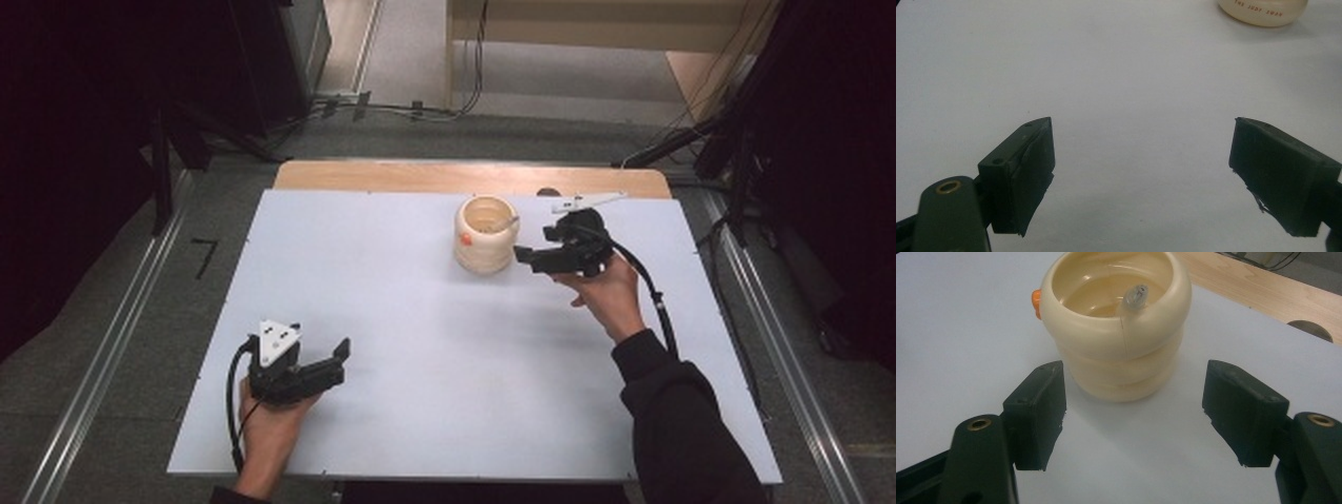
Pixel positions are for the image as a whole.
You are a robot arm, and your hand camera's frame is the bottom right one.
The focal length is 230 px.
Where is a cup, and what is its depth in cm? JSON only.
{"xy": [1119, 331], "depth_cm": 13.0}
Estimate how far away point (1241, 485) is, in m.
0.169
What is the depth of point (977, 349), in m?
0.255
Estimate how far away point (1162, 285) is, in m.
0.169
